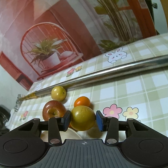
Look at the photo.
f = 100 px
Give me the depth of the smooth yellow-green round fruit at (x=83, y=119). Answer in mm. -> 130 millimetres.
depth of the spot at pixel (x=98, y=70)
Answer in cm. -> 31.7 centimetres.
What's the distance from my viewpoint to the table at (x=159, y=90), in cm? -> 15.4 centimetres.
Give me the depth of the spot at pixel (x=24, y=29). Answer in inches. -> 19.1 inches.
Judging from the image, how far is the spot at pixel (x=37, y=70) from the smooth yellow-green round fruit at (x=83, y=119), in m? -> 0.744 metres.
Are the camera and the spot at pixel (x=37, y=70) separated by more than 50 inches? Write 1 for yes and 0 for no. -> 0
